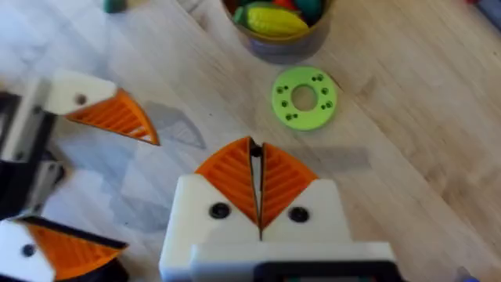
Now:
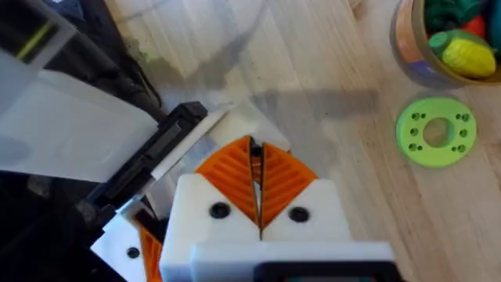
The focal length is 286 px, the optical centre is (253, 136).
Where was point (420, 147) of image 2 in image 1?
[296, 115]
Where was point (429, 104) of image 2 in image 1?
[286, 76]
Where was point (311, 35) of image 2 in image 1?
[173, 54]
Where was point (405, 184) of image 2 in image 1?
[301, 153]
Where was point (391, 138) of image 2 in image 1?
[272, 117]
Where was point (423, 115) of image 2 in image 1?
[286, 87]
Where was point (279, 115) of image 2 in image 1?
[169, 129]
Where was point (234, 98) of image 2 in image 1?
hidden
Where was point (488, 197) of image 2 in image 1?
[375, 140]
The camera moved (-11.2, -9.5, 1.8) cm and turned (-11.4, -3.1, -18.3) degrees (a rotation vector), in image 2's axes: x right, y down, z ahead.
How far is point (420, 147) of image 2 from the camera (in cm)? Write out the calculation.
Match in image 1: (296, 115)
Lens distortion: small
Without the rotation = (296, 115) rotated by (11.4, 3.1, 18.3) degrees = (327, 75)
Parallax in x = 327 - 420 = -93 px
Pixels from centre = 327 - 253 = 74 px
Depth = (focal length * move right - pixels from centre * move ahead) / parallax = (286 * (-11.2) - 74 * 1.8) / (-93) = (-3203.2 - 133.2) / (-93) = -3336.4 / (-93) = 35.9 cm
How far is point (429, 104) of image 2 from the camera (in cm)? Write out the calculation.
Match in image 1: (286, 76)
Lens distortion: small
Without the rotation = (286, 76) rotated by (11.4, 3.1, 18.3) degrees = (332, 31)
Parallax in x = 332 - 429 = -97 px
Pixels from centre = 332 - 253 = 79 px
Depth = (focal length * move right - pixels from centre * move ahead) / parallax = (286 * (-11.2) - 79 * 1.8) / (-97) = (-3203.2 - 142.2) / (-97) = -3345.4 / (-97) = 34.5 cm
